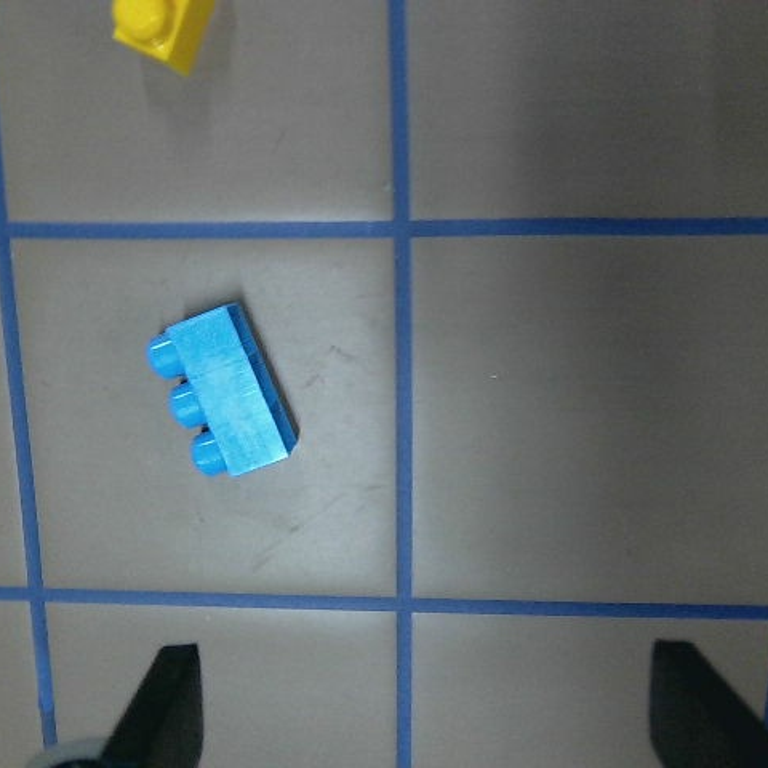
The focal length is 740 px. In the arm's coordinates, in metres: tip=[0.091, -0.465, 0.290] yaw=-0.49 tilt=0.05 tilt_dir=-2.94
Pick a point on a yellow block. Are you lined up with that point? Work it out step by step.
Yellow block: pixel (164, 31)
Going straight down, the gripper lands at: (415, 410)
Gap right in the image ≈ -0.127 m
Gap up in the image ≈ 0.209 m
Image right, in the arm's axes = (cos(yaw), sin(yaw)) = (cos(-0.49), sin(-0.49)) = (0.882, -0.471)
Image up, in the arm's axes = (-sin(yaw), cos(yaw)) = (0.471, 0.882)
Move = gap right · image right + gap up · image up = -0.127 · (0.882, -0.471) + 0.209 · (0.471, 0.882) = (-0.014, 0.244) m
Target = tip + move = (0.091, -0.465) + (-0.014, 0.244) = (0.077, -0.221) m
Length of the move = √((-0.014)² + 0.244²) = 0.244 m
Lined up (within 0.02 m)? 0.244 ≥ 0.02, so no
